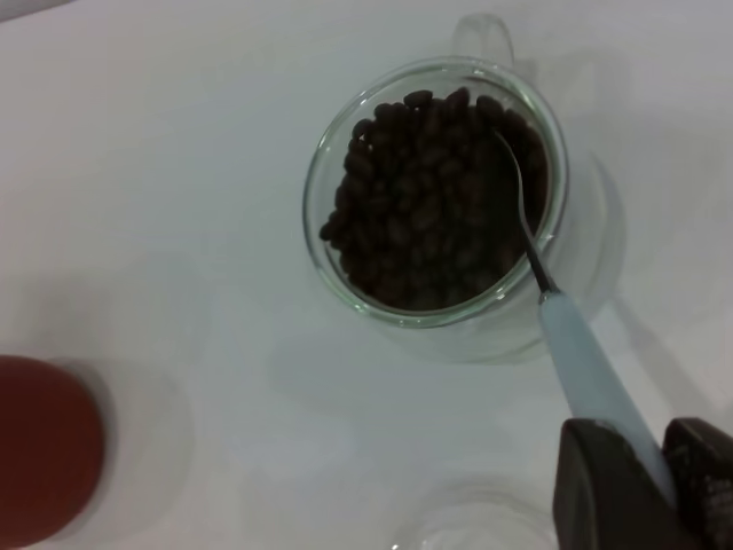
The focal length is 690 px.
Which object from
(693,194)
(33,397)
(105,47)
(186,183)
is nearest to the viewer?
(693,194)

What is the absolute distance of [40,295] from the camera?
1.285 ft

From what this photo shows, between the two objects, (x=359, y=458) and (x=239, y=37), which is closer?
(x=359, y=458)

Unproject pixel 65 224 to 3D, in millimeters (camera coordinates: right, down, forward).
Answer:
(-166, -33, 395)

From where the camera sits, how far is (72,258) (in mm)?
387

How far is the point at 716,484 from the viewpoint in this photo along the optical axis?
0.109m

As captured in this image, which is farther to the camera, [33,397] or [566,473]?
[33,397]

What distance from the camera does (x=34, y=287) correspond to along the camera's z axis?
0.395 metres

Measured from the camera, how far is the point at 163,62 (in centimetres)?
38.9

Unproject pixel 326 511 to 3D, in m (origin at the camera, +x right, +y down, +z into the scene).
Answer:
(-0.014, 0.095, 0.289)

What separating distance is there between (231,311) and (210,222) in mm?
49

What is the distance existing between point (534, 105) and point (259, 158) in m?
0.172

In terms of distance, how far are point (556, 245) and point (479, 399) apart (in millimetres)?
67

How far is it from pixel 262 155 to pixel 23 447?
17.0 centimetres

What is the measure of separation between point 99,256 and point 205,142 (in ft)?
0.281

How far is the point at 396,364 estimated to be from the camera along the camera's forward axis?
0.289 m

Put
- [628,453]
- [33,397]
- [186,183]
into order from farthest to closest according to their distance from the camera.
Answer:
[186,183] → [33,397] → [628,453]

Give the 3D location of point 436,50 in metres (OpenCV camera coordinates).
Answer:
(0.034, -0.103, 0.313)

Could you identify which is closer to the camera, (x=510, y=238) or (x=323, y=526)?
(x=510, y=238)

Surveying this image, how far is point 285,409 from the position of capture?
1.008ft

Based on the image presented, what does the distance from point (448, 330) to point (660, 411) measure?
0.271ft

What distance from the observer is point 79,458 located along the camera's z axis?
0.326 metres

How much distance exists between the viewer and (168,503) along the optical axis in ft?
1.064
